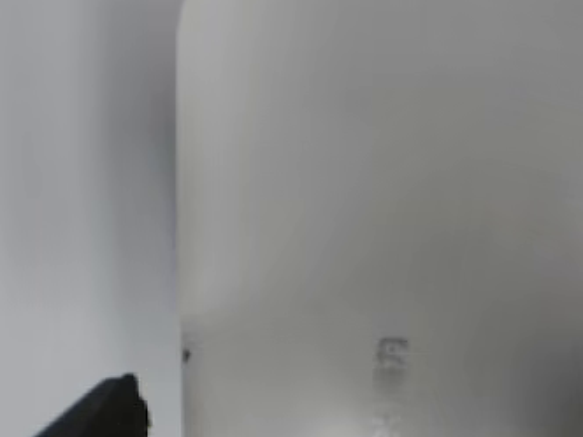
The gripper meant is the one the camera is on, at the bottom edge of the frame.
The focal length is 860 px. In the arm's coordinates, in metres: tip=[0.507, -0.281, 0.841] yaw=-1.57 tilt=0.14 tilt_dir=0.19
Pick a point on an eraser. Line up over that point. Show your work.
Eraser: pixel (390, 213)
Going straight down, the gripper lands at: (368, 395)
Gap right in the image ≈ 0.003 m
Gap up in the image ≈ 0.028 m
Image right, in the arm's axes = (cos(yaw), sin(yaw)) = (cos(-1.57), sin(-1.57)) = (0.001, -1.000)
Image up, in the arm's axes = (-sin(yaw), cos(yaw)) = (1.000, 0.001)
Move = gap right × image right + gap up × image up = 0.003 × (0.001, -1.000) + 0.028 × (1.000, 0.001) = (0.028, -0.003) m
Goal = tip + move = (0.507, -0.281) + (0.028, -0.003) = (0.535, -0.284) m
Length of the move = √(0.028² + (-0.003)²) = 0.028 m
Lined up before moving (within 0.02 m)? 0.028 ≥ 0.02, so no
